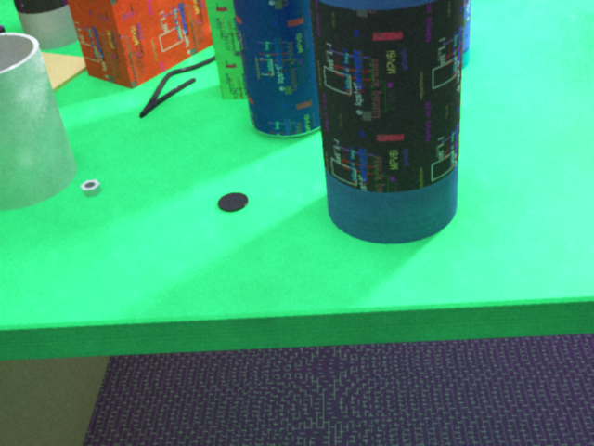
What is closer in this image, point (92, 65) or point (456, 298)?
point (456, 298)

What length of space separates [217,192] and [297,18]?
138 millimetres

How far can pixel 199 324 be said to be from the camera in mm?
451

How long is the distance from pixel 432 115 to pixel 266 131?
197 millimetres

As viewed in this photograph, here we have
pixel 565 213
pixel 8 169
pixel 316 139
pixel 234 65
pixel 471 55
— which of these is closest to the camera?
pixel 565 213

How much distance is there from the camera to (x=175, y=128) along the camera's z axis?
638mm

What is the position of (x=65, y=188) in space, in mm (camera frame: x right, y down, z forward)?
(-177, -27, 579)

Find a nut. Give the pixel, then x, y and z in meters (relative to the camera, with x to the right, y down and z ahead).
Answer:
(91, 189), at (-0.152, -0.025, 0.562)

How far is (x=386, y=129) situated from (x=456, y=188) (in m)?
0.08

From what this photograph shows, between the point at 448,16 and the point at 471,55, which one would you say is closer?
the point at 448,16

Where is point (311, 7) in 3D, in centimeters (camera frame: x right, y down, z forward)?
(0.8, -12.1, 42.9)

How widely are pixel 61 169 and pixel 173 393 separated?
800 millimetres

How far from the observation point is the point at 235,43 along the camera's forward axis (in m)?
0.64

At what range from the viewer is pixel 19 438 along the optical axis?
1.01 m

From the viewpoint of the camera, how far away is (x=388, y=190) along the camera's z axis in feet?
1.51

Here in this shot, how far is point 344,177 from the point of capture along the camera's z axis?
0.47 metres

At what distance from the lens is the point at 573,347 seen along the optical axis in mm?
1295

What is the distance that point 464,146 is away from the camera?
1.876 feet
